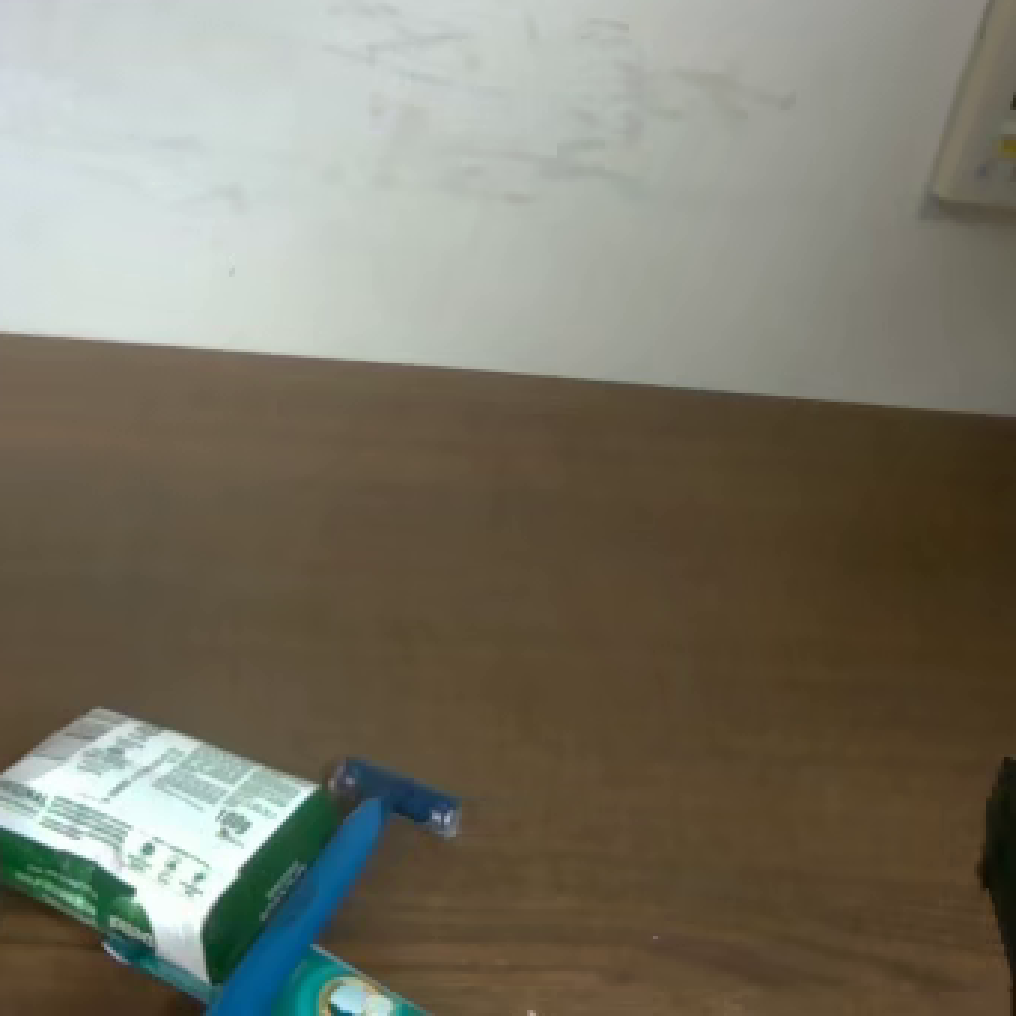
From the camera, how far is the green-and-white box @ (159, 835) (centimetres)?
Looks like 24.8 cm.
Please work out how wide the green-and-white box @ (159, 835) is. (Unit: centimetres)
Close to 5.4 cm.
